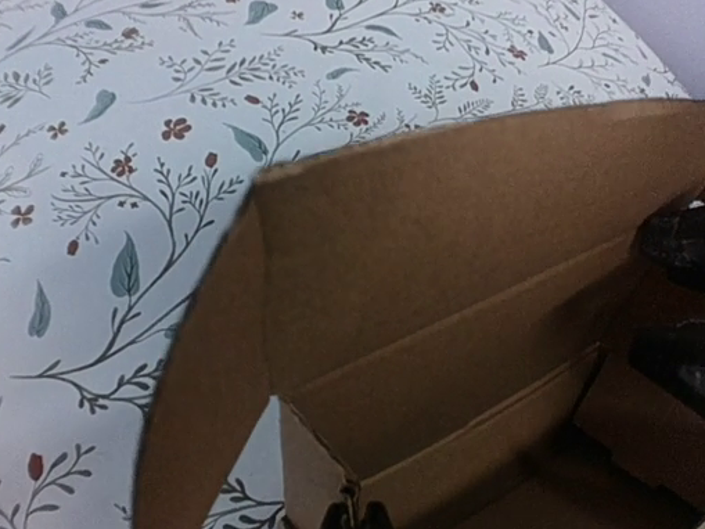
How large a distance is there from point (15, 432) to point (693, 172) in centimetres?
27.5

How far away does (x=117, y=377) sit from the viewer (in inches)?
7.03

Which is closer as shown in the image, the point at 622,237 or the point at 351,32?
the point at 622,237

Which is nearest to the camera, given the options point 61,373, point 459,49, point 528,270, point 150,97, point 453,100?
point 528,270

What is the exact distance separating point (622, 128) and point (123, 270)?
0.653 ft

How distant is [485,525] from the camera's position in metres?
0.19

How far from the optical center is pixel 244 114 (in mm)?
251

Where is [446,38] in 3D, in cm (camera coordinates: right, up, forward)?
(7.2, 17.5, 33.2)

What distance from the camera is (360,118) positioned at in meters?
0.27

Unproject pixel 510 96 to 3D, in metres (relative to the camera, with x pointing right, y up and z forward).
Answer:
(0.116, 0.125, 0.321)

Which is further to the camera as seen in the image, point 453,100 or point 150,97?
point 453,100

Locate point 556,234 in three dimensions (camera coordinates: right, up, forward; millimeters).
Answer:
(47, 7, 102)

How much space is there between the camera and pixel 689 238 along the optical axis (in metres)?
0.12

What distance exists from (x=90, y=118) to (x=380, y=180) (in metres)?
0.23

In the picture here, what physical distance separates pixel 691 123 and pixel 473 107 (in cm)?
21.4

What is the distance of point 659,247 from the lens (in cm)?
13.3

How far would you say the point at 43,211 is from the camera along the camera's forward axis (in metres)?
0.20

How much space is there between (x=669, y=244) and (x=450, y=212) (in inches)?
4.01

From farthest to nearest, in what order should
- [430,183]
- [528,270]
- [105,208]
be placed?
[105,208]
[528,270]
[430,183]

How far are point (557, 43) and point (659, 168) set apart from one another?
0.34m

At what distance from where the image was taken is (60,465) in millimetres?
156

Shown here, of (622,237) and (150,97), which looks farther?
(150,97)

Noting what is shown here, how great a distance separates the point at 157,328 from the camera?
0.19 metres
